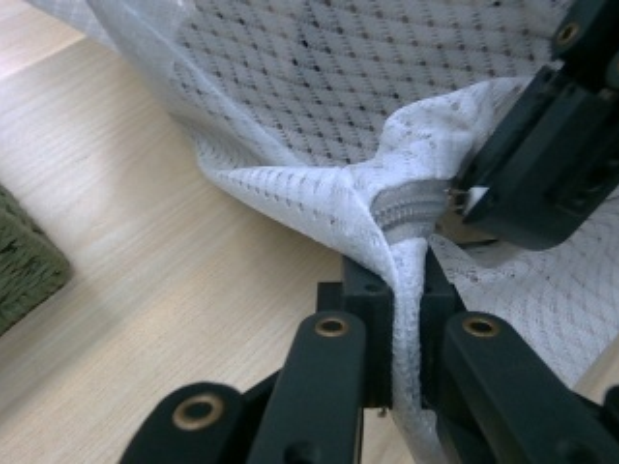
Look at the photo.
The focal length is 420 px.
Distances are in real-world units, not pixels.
Straight-line distance, point (47,58) to point (128,287): 205 mm.
Between point (128,341) and point (403,169), the lens is nearest to point (403,169).
The distance separating point (128,341) and point (327,252) is roughly 89 mm.
From the camera's viewpoint, the closer of point (82,84) and point (128,287) is point (128,287).
Measured in 3D, the distance from point (403,169) to point (176,238) is 141 mm.
The distance from the camera to point (176,238) comes out to 202 mm.
